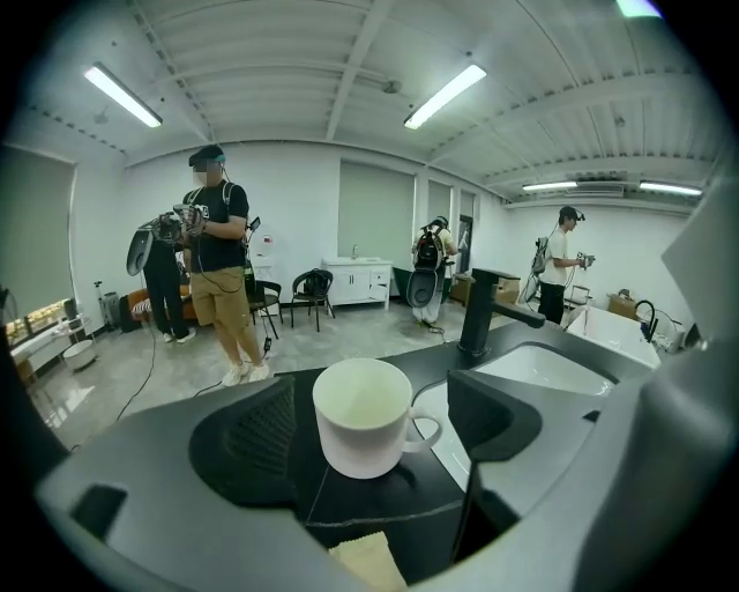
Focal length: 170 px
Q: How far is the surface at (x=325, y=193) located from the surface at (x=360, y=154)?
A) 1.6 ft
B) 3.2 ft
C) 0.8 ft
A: B)
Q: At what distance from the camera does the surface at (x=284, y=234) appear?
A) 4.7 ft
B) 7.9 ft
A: B)
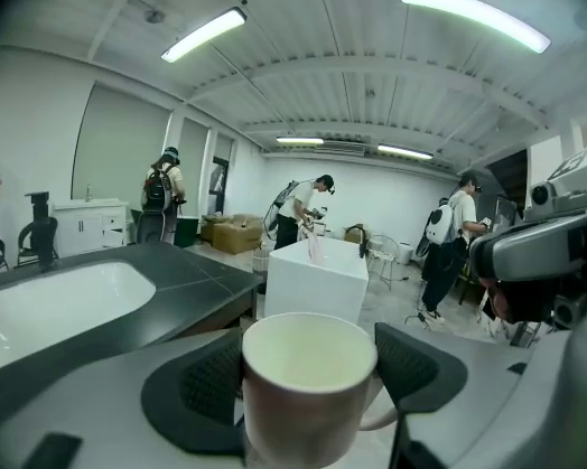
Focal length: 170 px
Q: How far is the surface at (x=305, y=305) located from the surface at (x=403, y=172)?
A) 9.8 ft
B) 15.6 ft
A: B)
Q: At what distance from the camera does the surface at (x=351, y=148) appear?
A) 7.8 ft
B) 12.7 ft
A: B)
